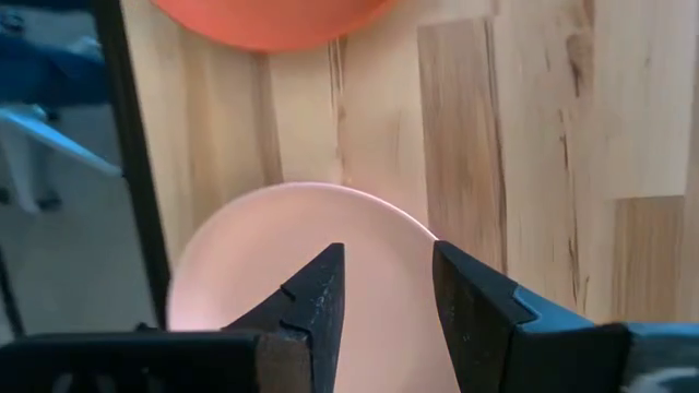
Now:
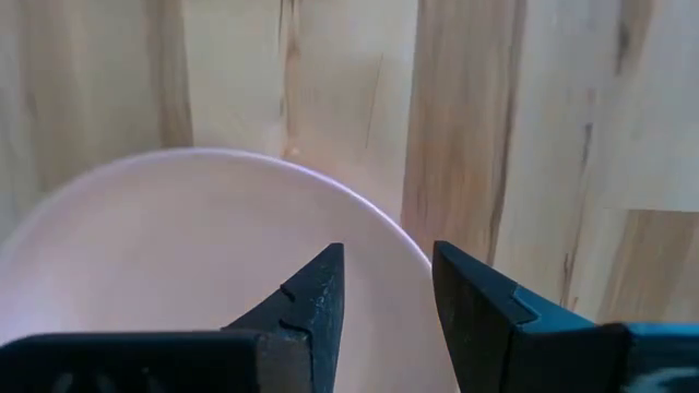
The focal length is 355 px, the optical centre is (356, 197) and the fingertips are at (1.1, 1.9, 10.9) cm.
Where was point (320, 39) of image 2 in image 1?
[359, 105]
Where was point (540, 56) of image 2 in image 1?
[513, 94]
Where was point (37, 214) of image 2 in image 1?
[192, 243]
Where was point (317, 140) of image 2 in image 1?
[363, 171]
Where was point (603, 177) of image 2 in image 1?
[586, 175]
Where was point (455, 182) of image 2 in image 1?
[466, 191]
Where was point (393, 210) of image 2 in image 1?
[422, 216]
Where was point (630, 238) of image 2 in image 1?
[624, 222]
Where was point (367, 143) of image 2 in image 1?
[397, 169]
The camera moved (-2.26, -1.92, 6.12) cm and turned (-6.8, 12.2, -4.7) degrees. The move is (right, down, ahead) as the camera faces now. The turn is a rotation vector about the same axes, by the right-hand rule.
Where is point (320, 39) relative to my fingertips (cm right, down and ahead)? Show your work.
Match in image 1: (359, 105)
Lens distortion: small
Without the rotation = (359, 105) rotated by (6.8, -12.2, 4.7) degrees = (291, 53)
Shift in x = 291 - 320 = -29 px
Pixels from centre = 291 - 356 = -65 px
Depth = (focal length * move right - pixels from centre * move ahead) / shift = (355 * (-2.26) - (-65) * 6.12) / (-29) = (-802.3 - (-397.8)) / (-29) = -404.5 / (-29) = 13.9 cm
Right of the camera = (x - centre x) * depth / focal length = (320 - 356) * 13.9 / 355 = -1.4 cm
Down from the camera = (y - centre y) * depth / focal length = (39 - 197) * 13.9 / 355 = -6.2 cm
Offset = (right, down, depth) - fingertips = (-1.4, -6.2, 13.9) - (1.1, 1.9, 10.9) = (-2.5, -8.1, 3.0) cm
Between the fingers? no
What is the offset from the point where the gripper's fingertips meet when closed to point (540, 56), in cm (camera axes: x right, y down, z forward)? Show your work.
Match in image 1: (513, 94)
Lens distortion: small
Without the rotation = (513, 94) rotated by (6.8, -12.2, 4.7) degrees = (443, 66)
Shift in x = 443 - 540 = -97 px
Pixels from centre = 443 - 356 = 87 px
Depth = (focal length * move right - pixels from centre * move ahead) / shift = (355 * (-2.26) - 87 * 6.12) / (-97) = (-802.3 - 532.44) / (-97) = -1334.74 / (-97) = 13.8 cm
Right of the camera = (x - centre x) * depth / focal length = (540 - 356) * 13.8 / 355 = 7.2 cm
Down from the camera = (y - centre y) * depth / focal length = (56 - 197) * 13.8 / 355 = -5.5 cm
Offset = (right, down, depth) - fingertips = (7.2, -5.5, 13.8) - (1.1, 1.9, 10.9) = (6.1, -7.4, 2.9) cm
Between the fingers? no
